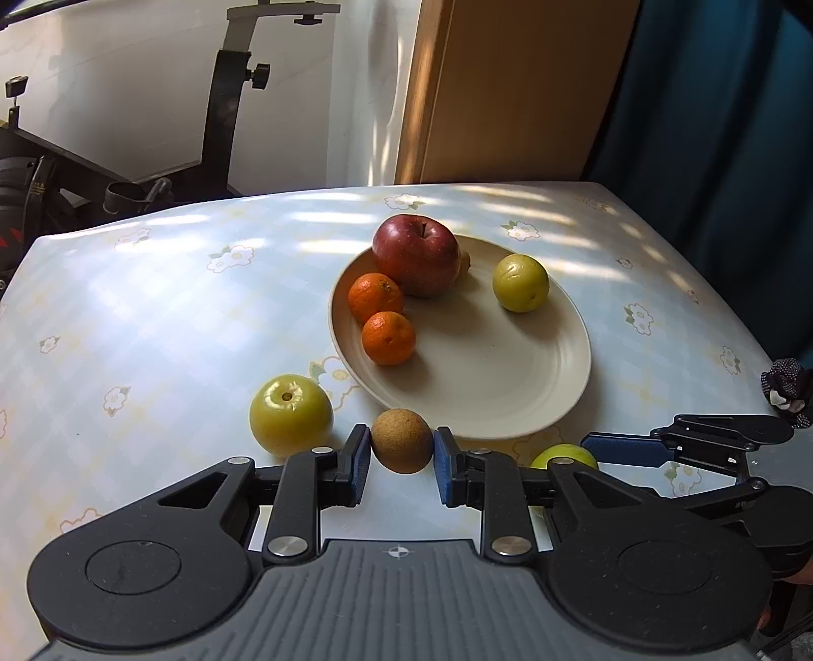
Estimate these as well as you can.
A gripper starting at the camera moves straight at a fixed speed. Which of the small brown fruit at (402, 437) or the red apple takes less time to reach?
Answer:
the small brown fruit
Were the photo printed and hung upside down on a wall, which of the small brown fruit at (402, 437) or the red apple would be seen nearer the ceiling?
Answer:
the small brown fruit
Suppose someone insists the small brown fruit at (402, 437) is not closer to the camera than the yellow-green fruit at (521, 283). Are they wrong or right?
Answer:
wrong
